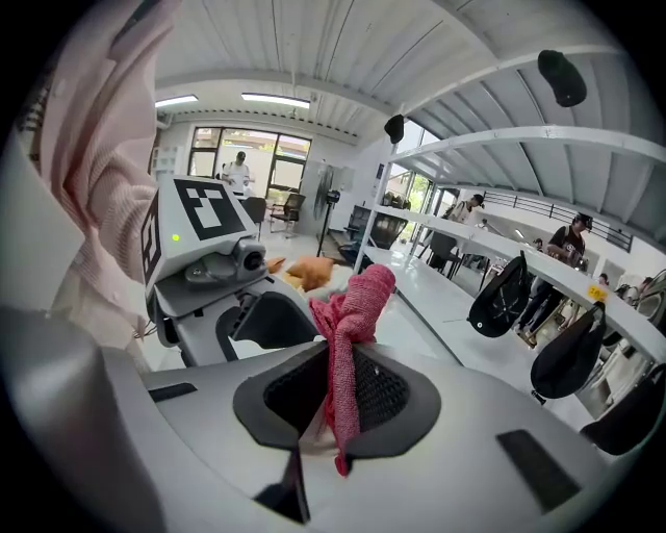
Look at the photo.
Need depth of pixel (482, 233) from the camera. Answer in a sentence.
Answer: Seen from the camera, pixel (482, 233) lies at a depth of 0.43 m.
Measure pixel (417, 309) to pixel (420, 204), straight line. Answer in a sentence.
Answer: The actual distance between pixel (417, 309) and pixel (420, 204) is close to 4.57 m.
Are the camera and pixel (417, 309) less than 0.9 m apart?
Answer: yes
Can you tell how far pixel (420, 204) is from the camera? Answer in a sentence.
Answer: The image puts pixel (420, 204) at a depth of 4.23 m.
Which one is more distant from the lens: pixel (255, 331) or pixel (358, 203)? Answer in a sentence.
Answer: Of the two, pixel (255, 331) and pixel (358, 203), the farther is pixel (358, 203).
